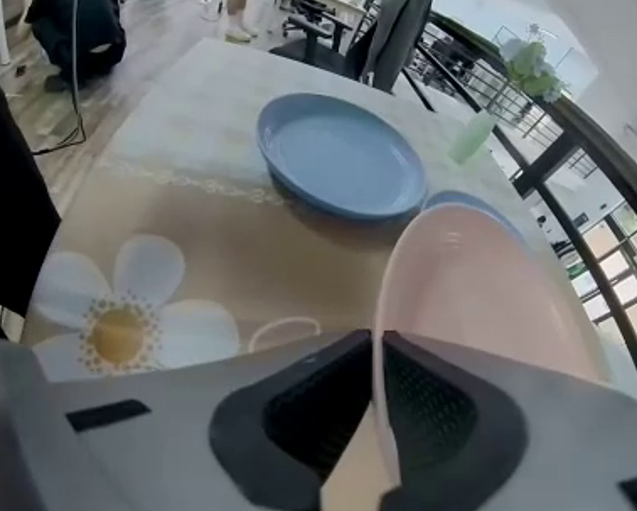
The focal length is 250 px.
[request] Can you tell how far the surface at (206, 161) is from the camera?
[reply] around 27.8 centimetres
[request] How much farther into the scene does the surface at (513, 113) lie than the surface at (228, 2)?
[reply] around 96.2 centimetres
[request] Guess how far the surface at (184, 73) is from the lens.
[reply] around 34.4 centimetres
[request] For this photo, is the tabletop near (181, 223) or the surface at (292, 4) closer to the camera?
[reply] the tabletop near (181, 223)
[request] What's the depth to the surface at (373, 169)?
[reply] around 35.1 centimetres
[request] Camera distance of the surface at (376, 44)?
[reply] around 95.7 centimetres
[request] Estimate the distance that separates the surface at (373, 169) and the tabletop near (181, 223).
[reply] around 25.7 centimetres
